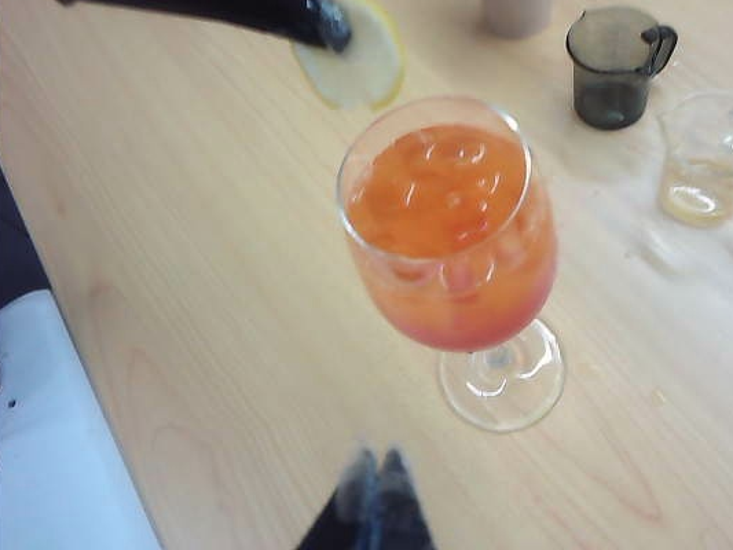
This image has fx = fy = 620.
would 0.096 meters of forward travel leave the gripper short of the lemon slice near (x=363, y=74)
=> Yes
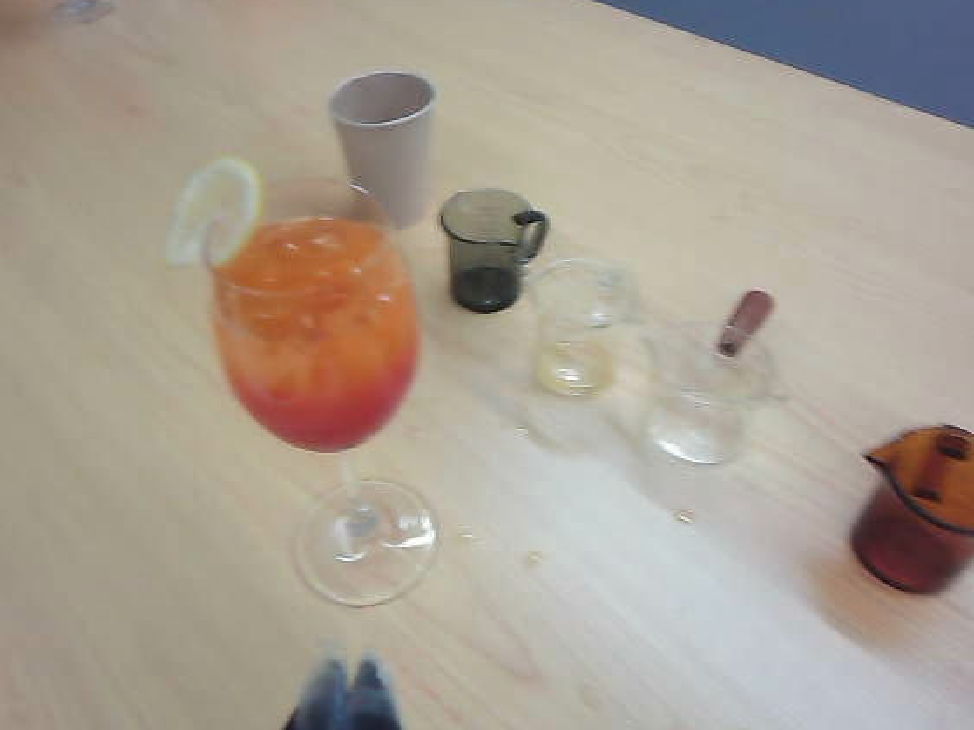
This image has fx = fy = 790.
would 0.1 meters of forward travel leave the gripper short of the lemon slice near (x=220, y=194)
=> Yes
